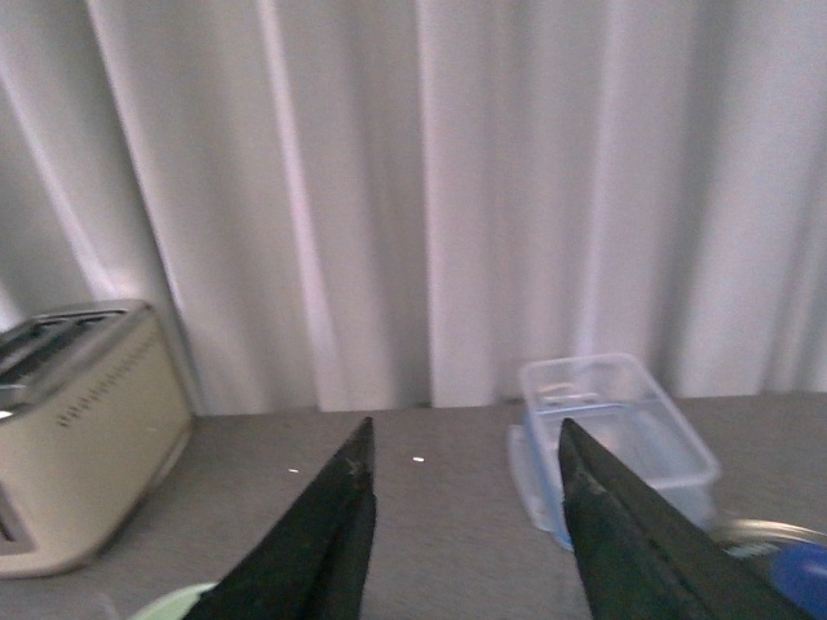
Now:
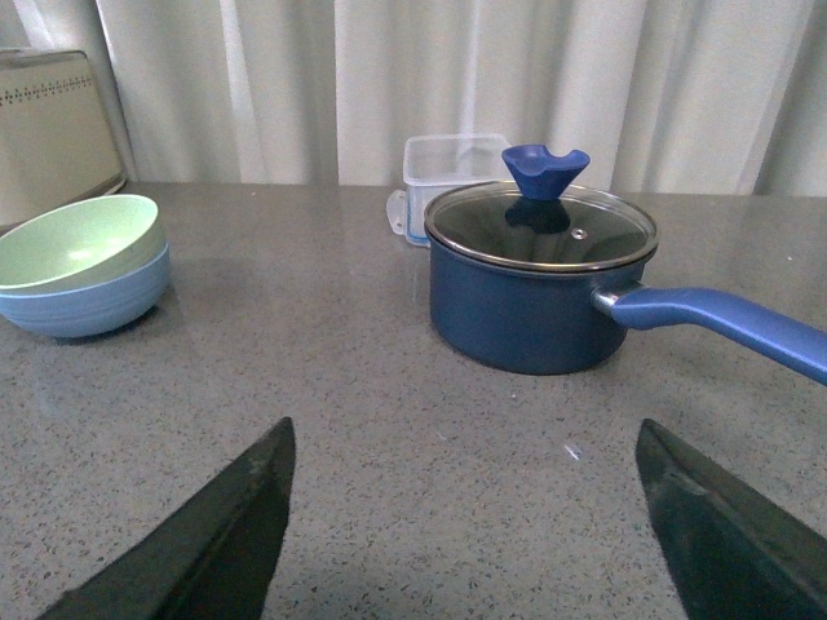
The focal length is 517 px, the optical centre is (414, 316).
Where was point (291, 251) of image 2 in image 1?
[413, 571]
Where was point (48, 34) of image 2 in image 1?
[110, 284]
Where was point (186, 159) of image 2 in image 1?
[258, 389]
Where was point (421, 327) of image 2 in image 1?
out of view
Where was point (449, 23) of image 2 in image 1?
[560, 238]
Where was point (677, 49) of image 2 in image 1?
out of view
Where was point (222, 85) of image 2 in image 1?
[299, 317]
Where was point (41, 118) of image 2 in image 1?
[106, 410]
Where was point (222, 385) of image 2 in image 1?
out of view
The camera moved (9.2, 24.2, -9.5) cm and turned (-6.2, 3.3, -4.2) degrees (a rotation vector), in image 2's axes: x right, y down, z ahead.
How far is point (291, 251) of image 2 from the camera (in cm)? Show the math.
Match in image 1: (413, 571)
Lens distortion: small
Without the rotation = (413, 571) rotated by (6.2, -3.3, 4.2) degrees = (368, 504)
Shift in y = 504 − 251 = 253 px
Pixels from centre = 504 − 316 = 188 px
Depth = (focal length × move down − pixels from centre × move ahead) ÷ shift = (517 × 24.2 − 188 × (-9.5)) ÷ 253 = (12511.4 − (-1786)) ÷ 253 = 14297.4 ÷ 253 = 56.5 cm
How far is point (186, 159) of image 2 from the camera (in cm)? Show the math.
Match in image 1: (258, 389)
Lens distortion: small
Without the rotation = (258, 389) rotated by (6.2, -3.3, 4.2) degrees = (223, 321)
Shift in y = 321 − 159 = 162 px
Pixels from centre = 321 − 316 = 5 px
Depth = (focal length × move down − pixels from centre × move ahead) ÷ shift = (517 × 24.2 − 5 × (-9.5)) ÷ 162 = (12511.4 − (-47.5)) ÷ 162 = 12558.9 ÷ 162 = 77.5 cm
